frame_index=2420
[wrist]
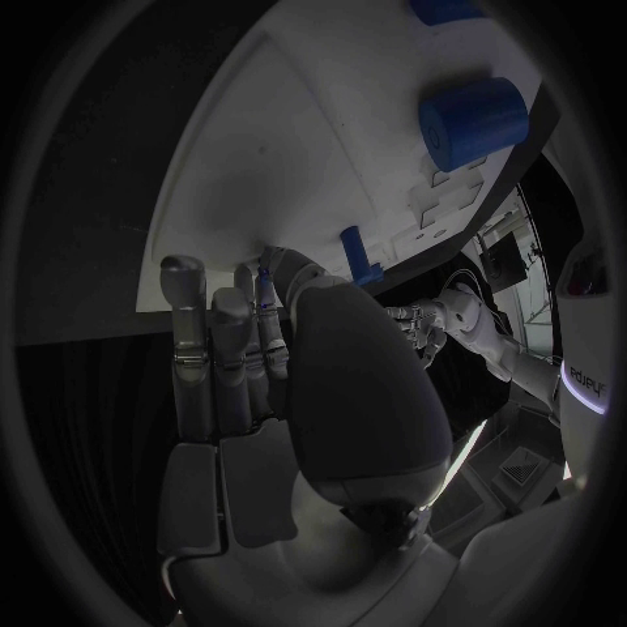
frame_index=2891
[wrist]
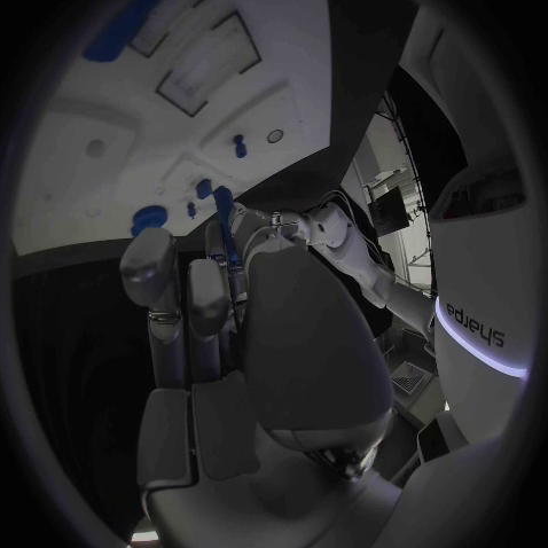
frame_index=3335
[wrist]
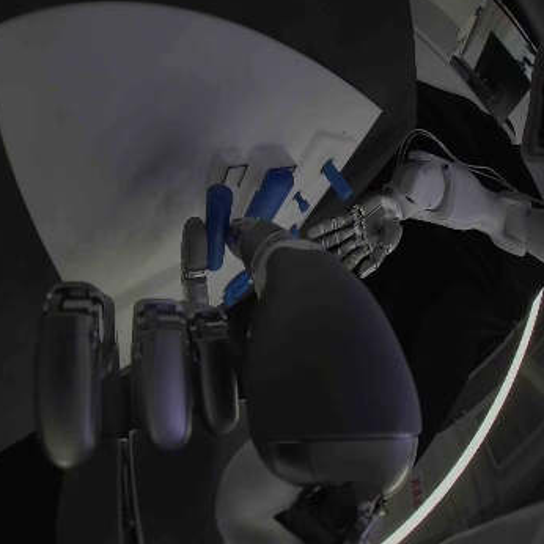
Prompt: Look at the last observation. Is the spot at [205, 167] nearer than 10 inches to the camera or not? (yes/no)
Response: yes

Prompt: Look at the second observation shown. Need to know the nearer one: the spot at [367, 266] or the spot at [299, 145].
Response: Looks like the spot at [299, 145].

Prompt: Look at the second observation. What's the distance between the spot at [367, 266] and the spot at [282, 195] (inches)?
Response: I get 12.4 inches.

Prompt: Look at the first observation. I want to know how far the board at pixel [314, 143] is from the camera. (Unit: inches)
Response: The camera is 2.3 inches from the board at pixel [314, 143].

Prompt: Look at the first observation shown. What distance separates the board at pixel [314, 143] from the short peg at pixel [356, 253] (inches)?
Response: Close to 3.4 inches.

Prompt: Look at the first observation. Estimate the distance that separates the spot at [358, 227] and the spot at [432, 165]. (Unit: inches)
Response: It's about 2.9 inches.

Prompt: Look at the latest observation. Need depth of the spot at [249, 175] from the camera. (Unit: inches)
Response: Roughly 6.3 inches.

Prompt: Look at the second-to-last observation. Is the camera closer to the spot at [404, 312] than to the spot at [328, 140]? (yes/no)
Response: no

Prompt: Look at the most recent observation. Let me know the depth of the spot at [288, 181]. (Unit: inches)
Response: Roughly 6.5 inches from the viewpoint.

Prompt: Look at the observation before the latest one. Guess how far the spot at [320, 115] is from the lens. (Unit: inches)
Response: It's about 6.1 inches away.

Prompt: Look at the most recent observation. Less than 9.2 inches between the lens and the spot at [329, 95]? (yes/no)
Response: yes

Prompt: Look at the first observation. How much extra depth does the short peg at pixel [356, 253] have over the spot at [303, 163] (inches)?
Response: The gap is 2.7 inches.

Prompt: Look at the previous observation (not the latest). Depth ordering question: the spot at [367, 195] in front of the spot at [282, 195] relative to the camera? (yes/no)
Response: no

